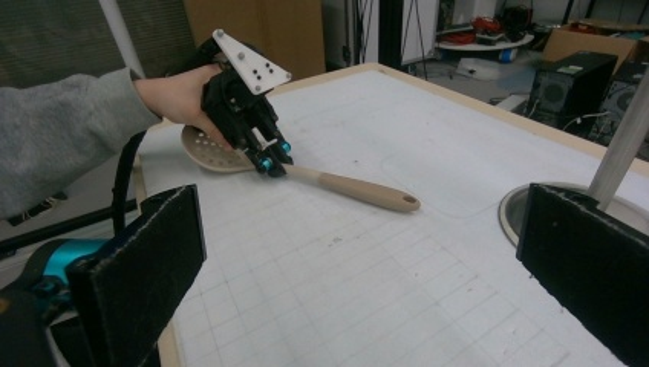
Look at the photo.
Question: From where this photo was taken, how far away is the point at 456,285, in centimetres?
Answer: 27.6 cm.

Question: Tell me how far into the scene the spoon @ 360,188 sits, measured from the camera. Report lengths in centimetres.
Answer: 36.9 cm.

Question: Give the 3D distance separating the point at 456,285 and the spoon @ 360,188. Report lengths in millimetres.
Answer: 141 mm.

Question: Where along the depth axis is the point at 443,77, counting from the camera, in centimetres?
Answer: 258.7 cm.

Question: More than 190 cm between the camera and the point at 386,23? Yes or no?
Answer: No.

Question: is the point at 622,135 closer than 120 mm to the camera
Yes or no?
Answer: No.

